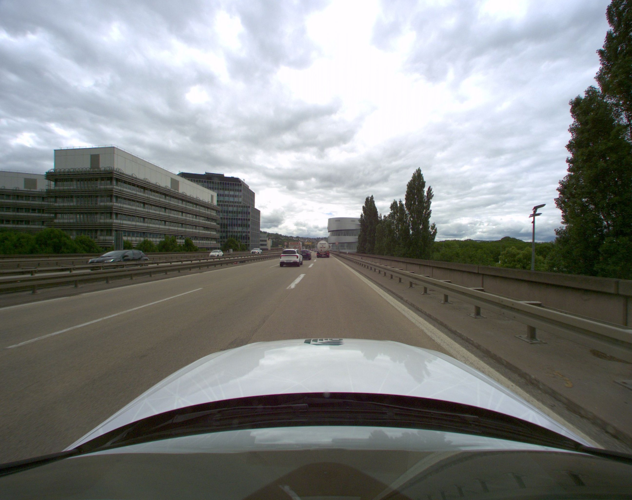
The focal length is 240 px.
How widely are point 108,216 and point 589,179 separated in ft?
269

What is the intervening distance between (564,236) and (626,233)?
232 cm

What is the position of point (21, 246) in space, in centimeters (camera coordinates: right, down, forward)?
(-3858, -22, 3049)

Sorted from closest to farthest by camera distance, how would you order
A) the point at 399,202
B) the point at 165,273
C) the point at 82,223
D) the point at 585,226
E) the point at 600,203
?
the point at 600,203, the point at 585,226, the point at 165,273, the point at 399,202, the point at 82,223

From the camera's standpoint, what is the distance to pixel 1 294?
773 centimetres

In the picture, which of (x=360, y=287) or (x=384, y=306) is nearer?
(x=384, y=306)

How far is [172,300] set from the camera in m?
7.35

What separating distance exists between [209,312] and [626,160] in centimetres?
1776

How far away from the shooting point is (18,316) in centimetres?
565

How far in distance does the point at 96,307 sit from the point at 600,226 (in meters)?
21.7

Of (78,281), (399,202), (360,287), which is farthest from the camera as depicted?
(399,202)

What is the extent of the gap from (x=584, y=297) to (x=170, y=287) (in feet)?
40.6

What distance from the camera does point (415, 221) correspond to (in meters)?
39.3

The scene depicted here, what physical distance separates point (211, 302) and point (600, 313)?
827 cm

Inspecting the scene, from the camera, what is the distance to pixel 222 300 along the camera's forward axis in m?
7.25

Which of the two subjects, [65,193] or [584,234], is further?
[65,193]

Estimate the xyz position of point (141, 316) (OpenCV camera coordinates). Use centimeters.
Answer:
(-417, 157, 552)

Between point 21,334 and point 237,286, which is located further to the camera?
point 237,286

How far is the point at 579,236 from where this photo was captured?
12.1 m

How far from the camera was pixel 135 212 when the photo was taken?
66.0 m

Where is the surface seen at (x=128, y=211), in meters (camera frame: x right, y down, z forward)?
(-50.48, -9.71, 62.04)

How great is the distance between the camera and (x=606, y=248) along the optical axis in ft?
35.1

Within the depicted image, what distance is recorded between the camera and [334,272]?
15873 mm
